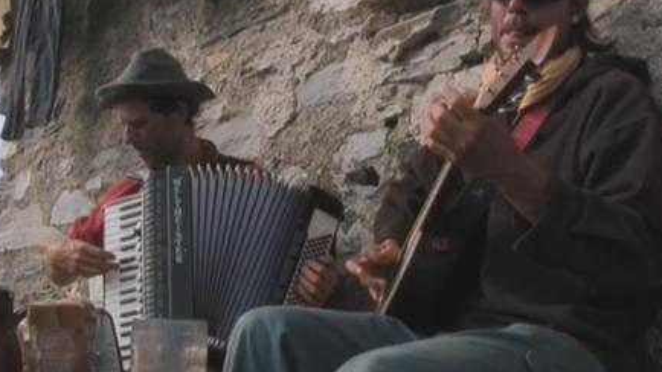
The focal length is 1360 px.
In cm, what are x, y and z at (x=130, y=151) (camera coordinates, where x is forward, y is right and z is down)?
(543, -80, -14)

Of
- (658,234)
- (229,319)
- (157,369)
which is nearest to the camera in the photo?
(157,369)

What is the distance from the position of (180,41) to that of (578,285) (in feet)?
9.18

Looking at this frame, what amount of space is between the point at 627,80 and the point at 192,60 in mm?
2483

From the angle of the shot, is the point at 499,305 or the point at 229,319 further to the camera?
the point at 229,319

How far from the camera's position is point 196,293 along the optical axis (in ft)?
11.8

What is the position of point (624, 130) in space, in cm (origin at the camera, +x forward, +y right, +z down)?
(270, 59, -11)

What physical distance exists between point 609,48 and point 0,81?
4118mm

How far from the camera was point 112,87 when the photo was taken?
4.26 metres

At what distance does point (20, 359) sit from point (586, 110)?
1.28 meters

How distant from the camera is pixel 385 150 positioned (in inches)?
157

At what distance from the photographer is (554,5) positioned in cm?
305

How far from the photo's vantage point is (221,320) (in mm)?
3591

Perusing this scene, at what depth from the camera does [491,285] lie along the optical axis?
2855 mm

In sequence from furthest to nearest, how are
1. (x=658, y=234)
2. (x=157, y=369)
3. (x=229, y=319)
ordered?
(x=229, y=319), (x=658, y=234), (x=157, y=369)

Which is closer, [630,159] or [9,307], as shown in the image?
[9,307]

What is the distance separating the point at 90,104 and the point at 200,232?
7.61 ft

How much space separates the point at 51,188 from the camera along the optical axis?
19.8 ft

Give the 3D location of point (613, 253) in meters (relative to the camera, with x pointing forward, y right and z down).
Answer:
(2.55, 0.53, 0.13)

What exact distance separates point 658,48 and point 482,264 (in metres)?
0.70

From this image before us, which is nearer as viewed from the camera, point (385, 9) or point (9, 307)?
point (9, 307)

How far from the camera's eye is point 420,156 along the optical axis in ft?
10.8

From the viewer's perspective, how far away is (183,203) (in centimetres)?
365
